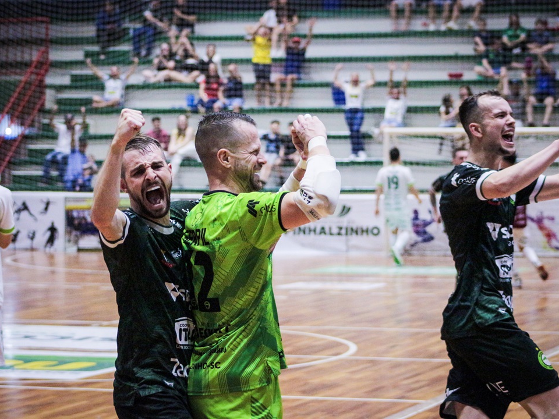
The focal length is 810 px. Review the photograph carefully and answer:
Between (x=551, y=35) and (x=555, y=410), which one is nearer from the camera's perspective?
(x=555, y=410)

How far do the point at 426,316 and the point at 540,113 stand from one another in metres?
11.0

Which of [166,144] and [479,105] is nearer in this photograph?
[479,105]

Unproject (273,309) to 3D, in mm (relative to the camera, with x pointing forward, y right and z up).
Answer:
(3090, -23, -383)

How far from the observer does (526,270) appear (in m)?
14.9

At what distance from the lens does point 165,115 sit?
2165 cm

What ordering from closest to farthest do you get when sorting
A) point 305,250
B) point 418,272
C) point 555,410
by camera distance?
point 555,410
point 418,272
point 305,250

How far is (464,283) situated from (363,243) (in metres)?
13.9

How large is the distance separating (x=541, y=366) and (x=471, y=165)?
3.32 feet

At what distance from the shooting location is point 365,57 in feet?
71.6

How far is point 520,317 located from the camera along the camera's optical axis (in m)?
9.77

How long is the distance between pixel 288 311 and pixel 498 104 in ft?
21.8

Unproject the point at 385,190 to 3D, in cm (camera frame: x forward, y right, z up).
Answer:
(1583, 206, 38)

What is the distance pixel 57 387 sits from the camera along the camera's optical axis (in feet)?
21.5

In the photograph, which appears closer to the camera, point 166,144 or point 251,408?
point 251,408

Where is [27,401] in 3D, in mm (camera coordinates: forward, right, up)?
(6149, -1917, -1457)

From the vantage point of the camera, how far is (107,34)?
2346 cm

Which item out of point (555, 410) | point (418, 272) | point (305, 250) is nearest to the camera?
point (555, 410)

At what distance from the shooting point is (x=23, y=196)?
1883 centimetres

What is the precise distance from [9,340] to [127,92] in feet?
48.7

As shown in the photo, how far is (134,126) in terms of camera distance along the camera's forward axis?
9.29 feet

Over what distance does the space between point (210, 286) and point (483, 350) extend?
152cm

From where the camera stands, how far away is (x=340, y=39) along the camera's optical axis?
2245cm
